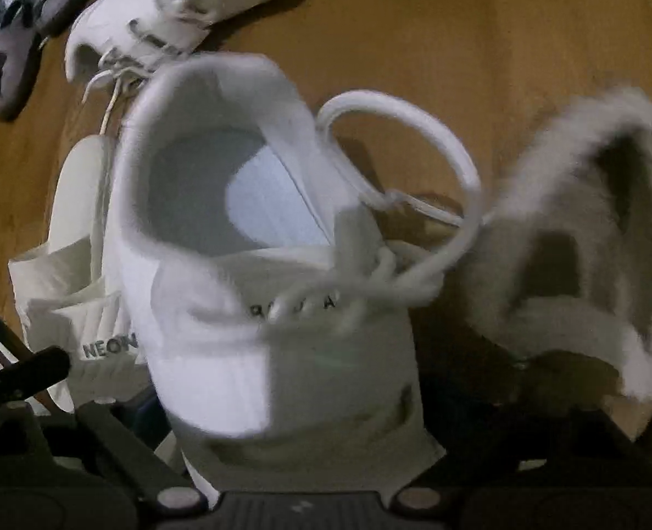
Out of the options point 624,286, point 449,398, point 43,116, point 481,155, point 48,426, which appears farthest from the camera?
point 43,116

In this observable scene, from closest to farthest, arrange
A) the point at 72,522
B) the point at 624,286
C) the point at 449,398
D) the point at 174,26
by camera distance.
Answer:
the point at 72,522
the point at 449,398
the point at 624,286
the point at 174,26

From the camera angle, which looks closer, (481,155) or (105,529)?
(105,529)

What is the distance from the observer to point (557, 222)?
0.665ft

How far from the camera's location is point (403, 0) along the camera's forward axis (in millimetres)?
271

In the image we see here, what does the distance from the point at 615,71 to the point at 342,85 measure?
0.195 m

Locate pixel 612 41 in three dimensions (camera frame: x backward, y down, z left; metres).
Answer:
(-0.202, -0.155, -0.199)

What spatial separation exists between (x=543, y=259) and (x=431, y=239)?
0.218 ft

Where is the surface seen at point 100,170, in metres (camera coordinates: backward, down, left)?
(-0.332, -0.089, 0.204)

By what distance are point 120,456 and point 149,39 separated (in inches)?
13.98

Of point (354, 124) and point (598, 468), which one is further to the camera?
point (354, 124)

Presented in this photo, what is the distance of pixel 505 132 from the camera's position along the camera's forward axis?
0.227 m

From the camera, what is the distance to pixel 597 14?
0.207 m

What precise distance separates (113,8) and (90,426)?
15.22 inches

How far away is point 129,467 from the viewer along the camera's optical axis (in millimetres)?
63

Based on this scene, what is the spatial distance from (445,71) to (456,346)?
177 mm

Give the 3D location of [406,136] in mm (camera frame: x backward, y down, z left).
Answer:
(-253, -82, -52)

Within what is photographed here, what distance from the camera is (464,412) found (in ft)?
0.316

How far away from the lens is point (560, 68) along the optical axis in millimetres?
216

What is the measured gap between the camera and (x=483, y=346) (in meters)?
0.213

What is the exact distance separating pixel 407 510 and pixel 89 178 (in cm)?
38.2

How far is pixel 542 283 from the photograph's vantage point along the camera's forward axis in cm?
20.1
